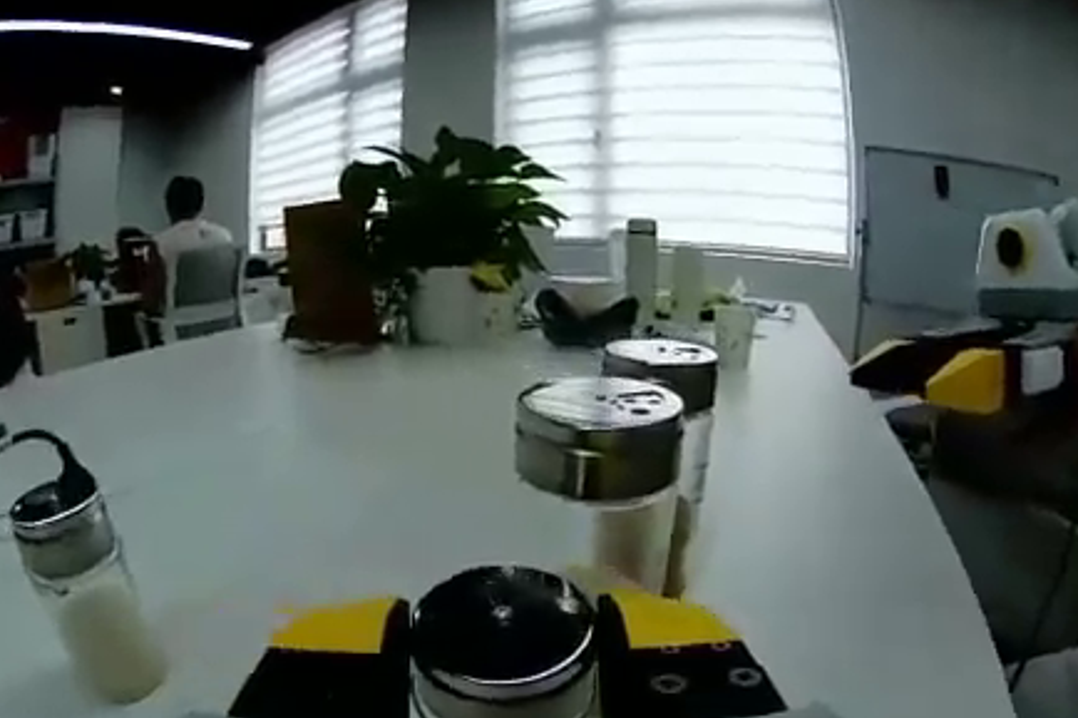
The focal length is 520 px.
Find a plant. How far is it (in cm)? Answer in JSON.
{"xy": [443, 229], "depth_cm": 82.9}
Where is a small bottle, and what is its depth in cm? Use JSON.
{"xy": [505, 706], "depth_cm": 8.5}
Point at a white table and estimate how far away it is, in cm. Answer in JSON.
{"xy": [269, 500], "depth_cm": 32.9}
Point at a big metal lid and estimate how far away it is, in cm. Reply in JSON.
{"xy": [602, 468], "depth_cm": 13.9}
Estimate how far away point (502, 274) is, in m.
0.880
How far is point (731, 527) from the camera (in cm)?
29.4
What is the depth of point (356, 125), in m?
3.057
